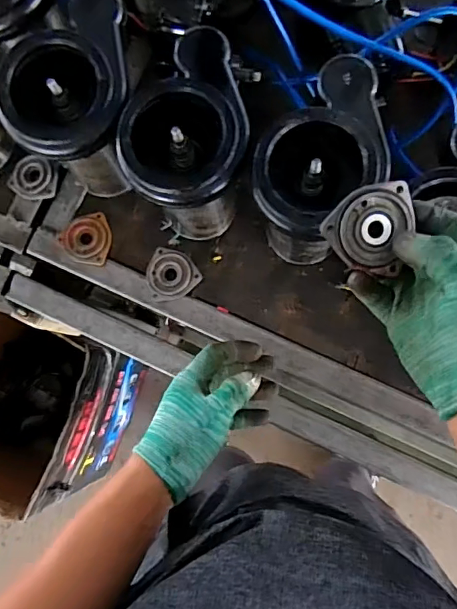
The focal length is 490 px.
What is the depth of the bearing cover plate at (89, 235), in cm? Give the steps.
Opposite edges: (59, 237), (112, 237)
True size ≈ 7.0 cm
Size in pixels = 112 − 59 = 53 px
Depth = focal length × true size ÷ size in pixels = 490 × 7.0 ÷ 53 = 64.7 cm
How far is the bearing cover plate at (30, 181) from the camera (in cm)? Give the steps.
Opposite edges: (8, 178), (59, 178)
True size ≈ 6.7 cm
Size in pixels = 59 − 8 = 51 px
Depth = focal length × true size ÷ size in pixels = 490 × 6.7 ÷ 51 = 64.4 cm
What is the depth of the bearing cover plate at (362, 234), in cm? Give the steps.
Opposite edges: (320, 228), (415, 228)
True size ≈ 7.0 cm
Size in pixels = 415 − 320 = 95 px
Depth = focal length × true size ÷ size in pixels = 490 × 7.0 ÷ 95 = 36.1 cm
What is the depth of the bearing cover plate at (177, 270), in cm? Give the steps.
Opposite edges: (145, 275), (202, 275)
True size ≈ 7.2 cm
Size in pixels = 202 − 145 = 57 px
Depth = focal length × true size ÷ size in pixels = 490 × 7.2 ÷ 57 = 61.9 cm
